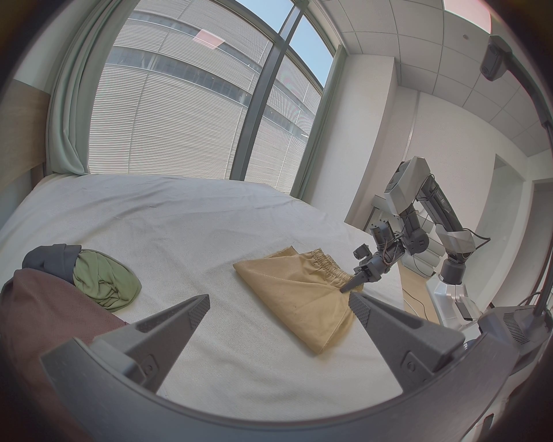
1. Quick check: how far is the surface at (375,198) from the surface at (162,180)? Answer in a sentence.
It comes to 2.51 meters.
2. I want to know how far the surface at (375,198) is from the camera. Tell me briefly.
Around 1.98 meters.
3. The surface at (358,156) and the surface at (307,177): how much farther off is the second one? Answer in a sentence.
My estimate is 0.36 meters.
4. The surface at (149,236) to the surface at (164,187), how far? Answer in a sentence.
I get 0.49 meters.
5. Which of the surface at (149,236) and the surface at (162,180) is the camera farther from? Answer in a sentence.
The surface at (162,180), it's more distant.
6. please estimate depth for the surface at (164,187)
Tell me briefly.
Depth: 0.67 meters.
